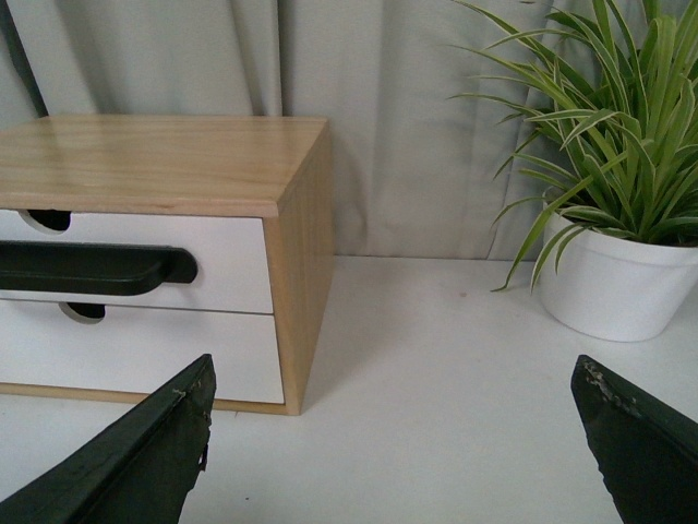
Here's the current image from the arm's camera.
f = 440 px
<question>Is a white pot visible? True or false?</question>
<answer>true</answer>
